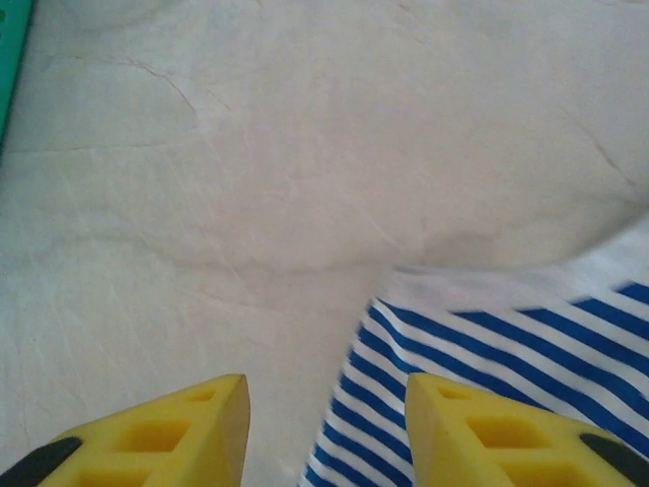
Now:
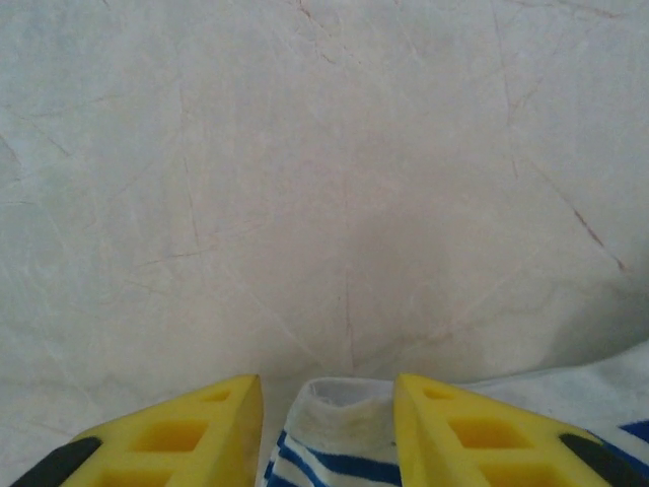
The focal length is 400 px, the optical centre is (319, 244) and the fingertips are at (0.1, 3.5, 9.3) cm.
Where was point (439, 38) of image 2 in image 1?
[500, 22]
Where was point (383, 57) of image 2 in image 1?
[458, 36]
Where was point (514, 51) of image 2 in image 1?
[558, 29]
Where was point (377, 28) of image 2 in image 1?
[455, 17]
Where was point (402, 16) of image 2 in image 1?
[474, 9]
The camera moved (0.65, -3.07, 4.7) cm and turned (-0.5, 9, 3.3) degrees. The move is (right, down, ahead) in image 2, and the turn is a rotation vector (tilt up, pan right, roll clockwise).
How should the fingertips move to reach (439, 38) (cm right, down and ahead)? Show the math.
Match in image 1: (500, 22)
Lens distortion: small, but the shift is too small to rely on once the turn is undone
Depth by eye: about 10.2 cm
Right of the camera = (x - centre x) * depth / focal length = (439 - 319) * 10.2 / 400 = 3.1 cm
Down from the camera = (y - centre y) * depth / focal length = (38 - 244) * 10.2 / 400 = -5.3 cm
From the fingertips = (right, down, depth) - fingertips = (3.1, -5.3, 10.2) - (0.1, 3.5, 9.3) = (3.0, -8.8, 0.9) cm
Is that point where the fingertips would close? no
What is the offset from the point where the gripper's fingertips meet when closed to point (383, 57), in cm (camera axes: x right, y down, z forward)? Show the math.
Match in image 1: (458, 36)
Lens distortion: small, but the shift is too small to rely on once the turn is undone
Depth by eye: about 10.4 cm
Right of the camera = (x - centre x) * depth / focal length = (383 - 319) * 10.4 / 400 = 1.7 cm
Down from the camera = (y - centre y) * depth / focal length = (57 - 244) * 10.4 / 400 = -4.9 cm
From the fingertips = (right, down, depth) - fingertips = (1.7, -4.9, 10.4) - (0.1, 3.5, 9.3) = (1.6, -8.4, 1.1) cm
Is that point where the fingertips would close? no
